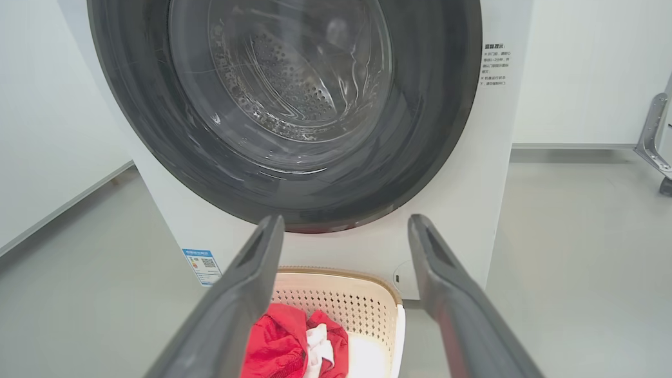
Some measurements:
The spot at pixel (428, 192) — depth?
Around 48 cm.
How far into the scene is the spot at pixel (624, 91), counting from the camera?
Around 85 cm.
Estimate depth: the basket.
Around 54 cm.
